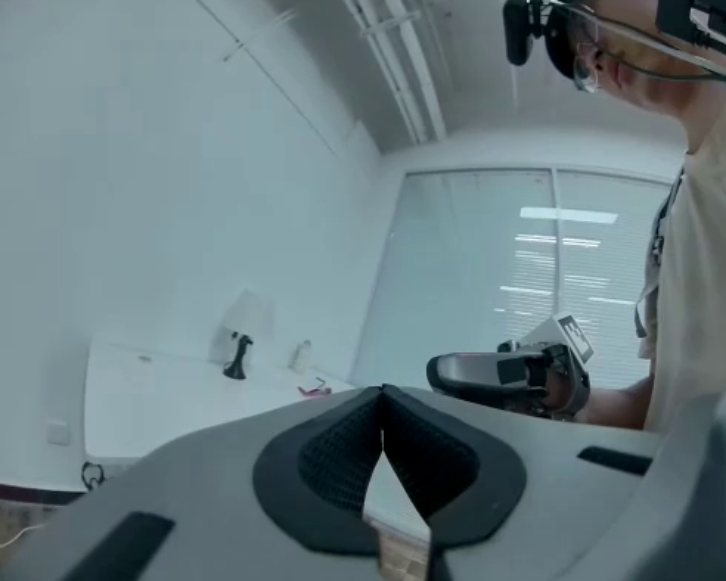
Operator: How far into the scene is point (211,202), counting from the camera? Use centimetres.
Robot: 82.6 cm
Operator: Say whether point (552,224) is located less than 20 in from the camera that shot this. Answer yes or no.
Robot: no
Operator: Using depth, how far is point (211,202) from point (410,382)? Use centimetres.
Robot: 133.4 cm
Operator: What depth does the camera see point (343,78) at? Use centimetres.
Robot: 126.8 cm
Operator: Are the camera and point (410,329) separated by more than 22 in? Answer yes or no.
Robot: yes
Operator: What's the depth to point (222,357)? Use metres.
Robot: 0.955 m
